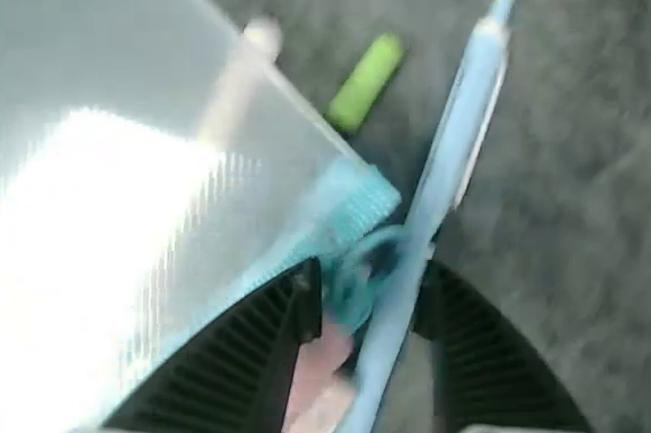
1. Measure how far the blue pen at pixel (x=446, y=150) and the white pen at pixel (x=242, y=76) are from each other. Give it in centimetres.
6.1
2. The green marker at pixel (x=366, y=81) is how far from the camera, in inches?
5.6
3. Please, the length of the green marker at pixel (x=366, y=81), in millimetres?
32
